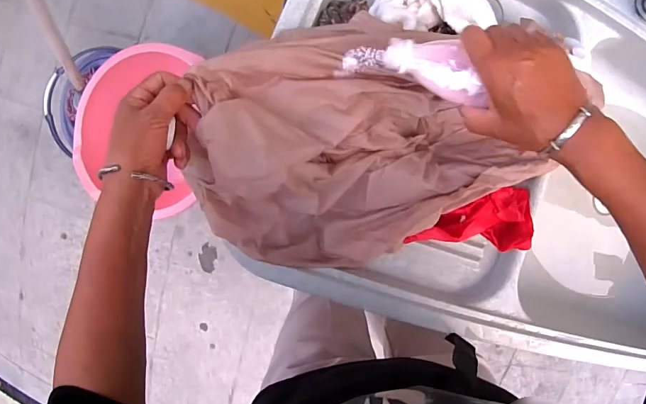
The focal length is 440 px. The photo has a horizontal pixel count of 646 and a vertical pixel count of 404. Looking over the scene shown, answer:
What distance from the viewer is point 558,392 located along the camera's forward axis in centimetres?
142.8

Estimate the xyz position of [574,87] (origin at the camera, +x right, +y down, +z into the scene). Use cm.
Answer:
(19.6, -9.1, 29.3)

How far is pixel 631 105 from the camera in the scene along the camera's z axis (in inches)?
25.30

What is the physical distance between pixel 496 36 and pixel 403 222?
235 millimetres

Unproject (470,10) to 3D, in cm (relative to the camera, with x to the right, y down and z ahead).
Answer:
(17.1, -23.0, 46.3)

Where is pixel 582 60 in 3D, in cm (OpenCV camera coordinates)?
(33.0, -18.4, 46.8)

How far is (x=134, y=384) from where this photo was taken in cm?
33.4

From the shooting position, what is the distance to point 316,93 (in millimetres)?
413

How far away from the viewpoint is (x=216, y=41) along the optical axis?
1191 mm

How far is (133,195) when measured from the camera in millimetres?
329

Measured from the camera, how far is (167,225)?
1294mm

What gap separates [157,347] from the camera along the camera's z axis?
4.563 feet

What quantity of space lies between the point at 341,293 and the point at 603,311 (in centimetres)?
47.7

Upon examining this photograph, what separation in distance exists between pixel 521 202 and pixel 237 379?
1209mm

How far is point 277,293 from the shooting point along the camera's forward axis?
4.411 feet
